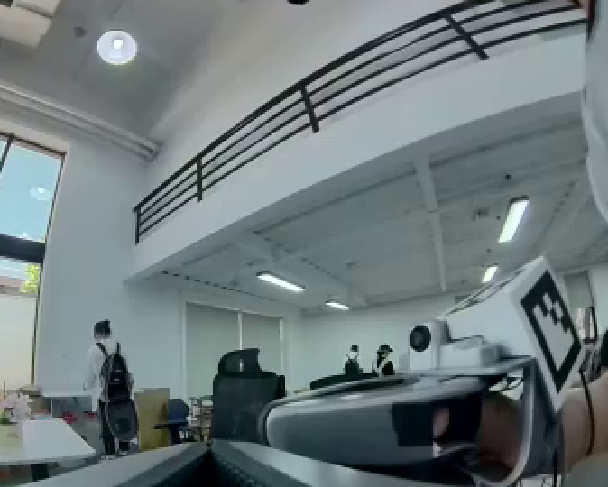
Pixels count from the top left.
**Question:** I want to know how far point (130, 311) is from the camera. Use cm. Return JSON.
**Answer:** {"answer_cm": 328.4}

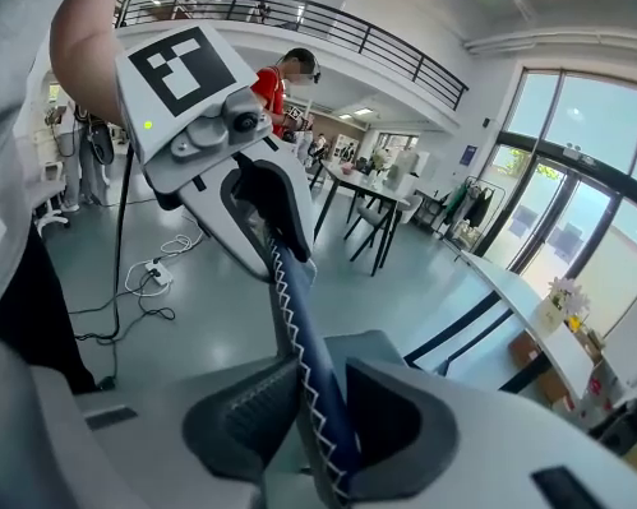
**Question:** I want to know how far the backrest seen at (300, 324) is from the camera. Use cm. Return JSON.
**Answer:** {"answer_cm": 10.6}

